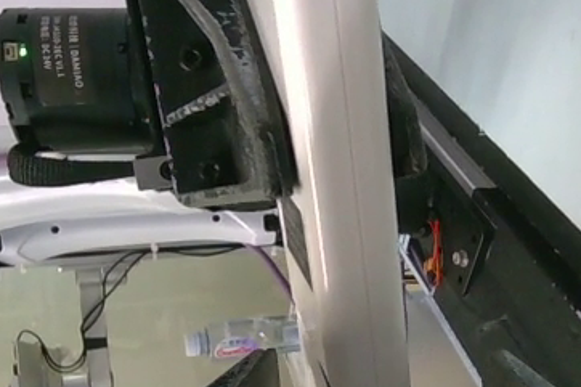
**In the real world, how long is the dark label at (63, 74)?**
1.3in

**Work out how far the dark label at (63, 74) is from the camera's viewpoint.**
9.1in

**What's the dark label at (63, 74)'s width?**
0.7in

